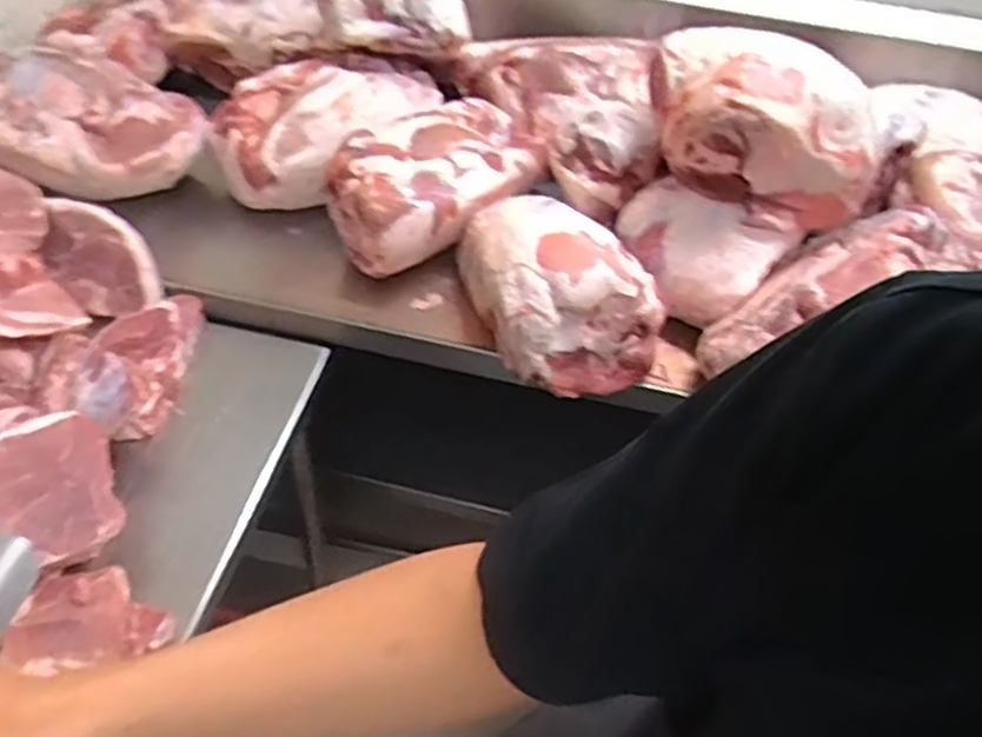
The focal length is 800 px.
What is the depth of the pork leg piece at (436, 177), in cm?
109.4
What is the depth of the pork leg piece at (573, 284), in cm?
99.0
